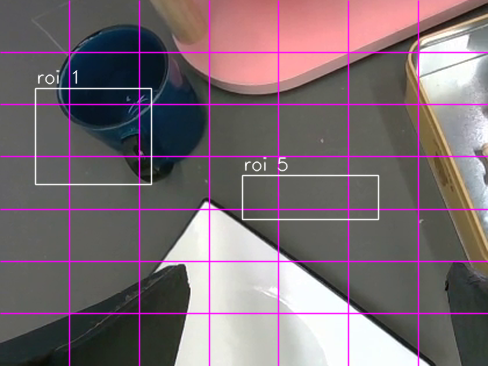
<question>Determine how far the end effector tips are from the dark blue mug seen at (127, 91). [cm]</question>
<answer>roughly 31.6 centimetres</answer>
